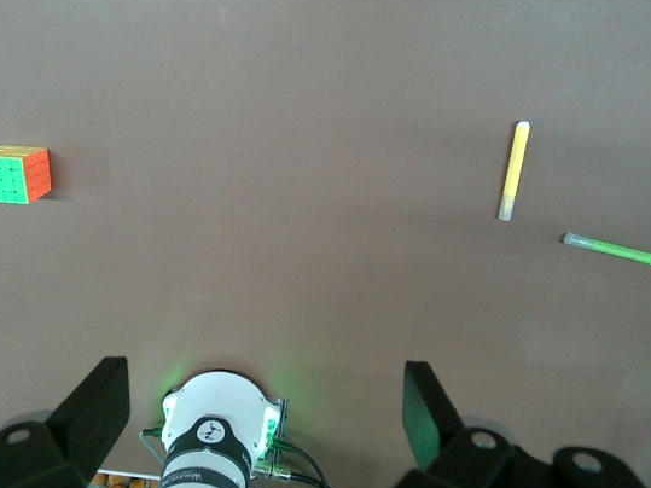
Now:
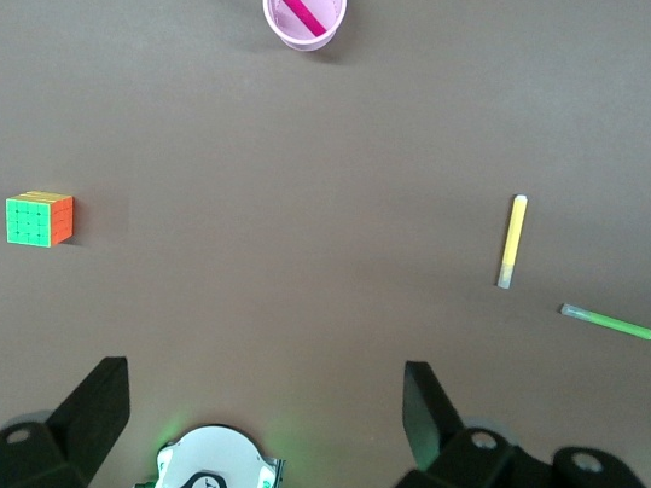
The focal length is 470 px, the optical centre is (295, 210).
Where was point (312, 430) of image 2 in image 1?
[314, 370]
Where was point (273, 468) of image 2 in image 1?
[277, 407]
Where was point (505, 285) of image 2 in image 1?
[506, 217]
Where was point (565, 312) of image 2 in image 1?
[568, 241]
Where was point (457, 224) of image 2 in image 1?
[455, 155]
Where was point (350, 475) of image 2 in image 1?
[354, 409]
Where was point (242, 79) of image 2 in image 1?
[217, 8]
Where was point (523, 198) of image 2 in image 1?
[526, 125]
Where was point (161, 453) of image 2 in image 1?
[166, 399]
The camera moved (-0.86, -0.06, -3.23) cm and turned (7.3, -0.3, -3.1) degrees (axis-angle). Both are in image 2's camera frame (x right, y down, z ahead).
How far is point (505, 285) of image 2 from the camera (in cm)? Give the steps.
Match in image 1: (506, 217)
Lens distortion: small
Corrected for the turn = (506, 217) rotated by (-7.3, 0.3, 3.1) degrees = (509, 289)
Shift in x = 509 - 505 = 4 px, too small to triangulate
Depth by eye: about 65.2 cm
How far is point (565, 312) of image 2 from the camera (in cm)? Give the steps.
Match in image 1: (568, 241)
Lens distortion: small
Corrected for the turn = (568, 241) rotated by (-7.3, 0.3, 3.1) degrees = (573, 317)
Shift in x = 573 - 565 = 8 px, too small to triangulate
Depth by eye: about 66.1 cm
